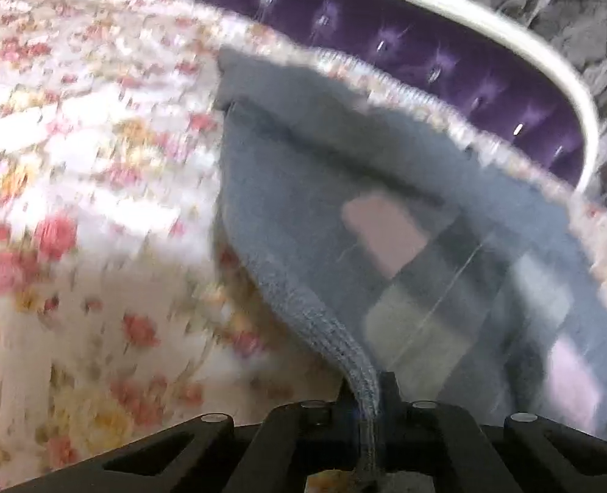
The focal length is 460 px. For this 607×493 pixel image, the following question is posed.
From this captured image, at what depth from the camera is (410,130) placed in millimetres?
445

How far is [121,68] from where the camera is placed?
1.039 ft

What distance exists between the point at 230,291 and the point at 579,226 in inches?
21.55

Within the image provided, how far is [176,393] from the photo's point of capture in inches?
6.25

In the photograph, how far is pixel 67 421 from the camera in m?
0.132

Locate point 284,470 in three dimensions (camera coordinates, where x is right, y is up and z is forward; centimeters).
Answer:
(-0.4, -3.9, 7.4)

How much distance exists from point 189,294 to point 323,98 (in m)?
0.261

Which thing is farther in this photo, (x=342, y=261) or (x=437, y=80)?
(x=437, y=80)

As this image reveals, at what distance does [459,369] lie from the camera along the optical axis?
0.210m

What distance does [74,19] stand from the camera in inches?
14.20

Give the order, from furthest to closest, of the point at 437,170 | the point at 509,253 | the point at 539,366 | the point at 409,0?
the point at 409,0
the point at 437,170
the point at 509,253
the point at 539,366

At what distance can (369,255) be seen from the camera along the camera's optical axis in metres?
0.259

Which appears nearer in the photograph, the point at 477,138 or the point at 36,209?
the point at 36,209

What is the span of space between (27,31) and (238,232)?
11.30 inches

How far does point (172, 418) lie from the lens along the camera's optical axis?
0.151 m

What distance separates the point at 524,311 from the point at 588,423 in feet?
0.287

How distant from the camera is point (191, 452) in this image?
8.0cm

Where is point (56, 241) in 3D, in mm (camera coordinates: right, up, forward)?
(-112, 4, 184)

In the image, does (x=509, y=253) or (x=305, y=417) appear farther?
(x=509, y=253)

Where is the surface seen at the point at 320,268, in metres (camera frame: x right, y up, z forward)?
(0.009, -0.011, 0.233)

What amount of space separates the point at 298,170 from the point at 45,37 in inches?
10.01

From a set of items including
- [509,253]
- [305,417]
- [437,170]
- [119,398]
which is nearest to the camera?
[305,417]

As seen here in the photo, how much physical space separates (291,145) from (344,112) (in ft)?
0.320
